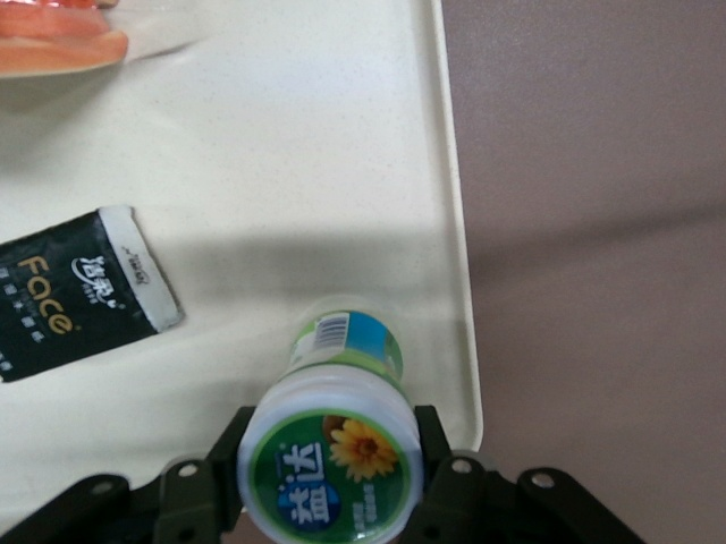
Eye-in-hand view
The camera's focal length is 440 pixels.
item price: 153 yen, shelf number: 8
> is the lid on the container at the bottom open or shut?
the lid looks shut.
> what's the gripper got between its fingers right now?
it's holding a white and green plastic bottle with a yellow flower on its lid.
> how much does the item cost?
it costs 153 yen.
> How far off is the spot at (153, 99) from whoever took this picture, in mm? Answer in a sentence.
The spot at (153, 99) is at a depth of 176 mm.
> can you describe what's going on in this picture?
a black gripper is at the bottom of the view with a small round-lidded container between its fingers, over the edge of a cream tray. a dark packet with a white end lies on the left of the tray, and something orange-pink is partly visible in the top left corner. the surface to the right of the tray is a plain brownish grey.
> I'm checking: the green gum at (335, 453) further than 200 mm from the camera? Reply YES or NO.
NO
